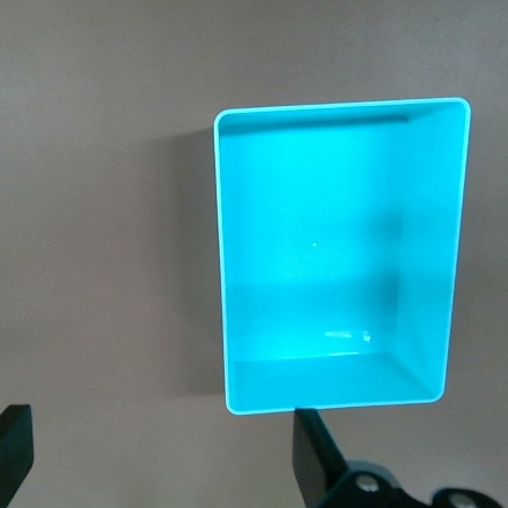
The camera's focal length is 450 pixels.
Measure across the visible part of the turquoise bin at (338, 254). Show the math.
True size ≈ 22.8 cm
Opposite edges: (220, 261), (457, 251)
Size in pixels = √((457 - 220)² + (261 - 251)²) = 237 px
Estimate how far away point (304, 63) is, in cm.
44.0
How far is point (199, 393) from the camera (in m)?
0.53
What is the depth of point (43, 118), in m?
0.44
